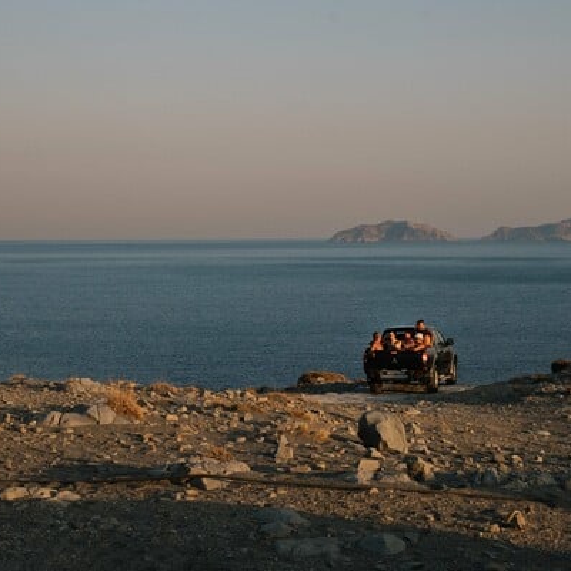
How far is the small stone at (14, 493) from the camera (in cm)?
1046.1
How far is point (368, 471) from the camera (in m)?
12.19
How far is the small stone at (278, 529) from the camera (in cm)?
950.0
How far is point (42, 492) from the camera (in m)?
10.54
